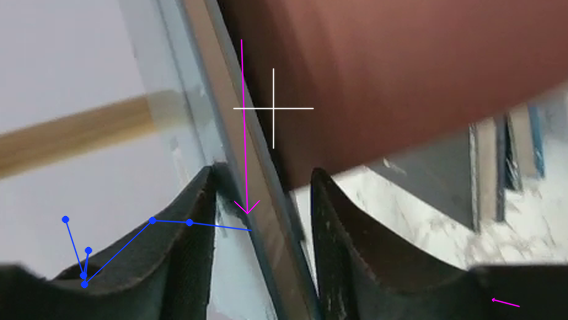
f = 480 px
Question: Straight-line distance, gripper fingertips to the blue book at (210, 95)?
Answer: 34 mm

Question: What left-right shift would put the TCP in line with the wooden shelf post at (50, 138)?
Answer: 143 mm to the left

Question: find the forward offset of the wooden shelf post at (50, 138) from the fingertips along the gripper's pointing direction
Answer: 112 mm

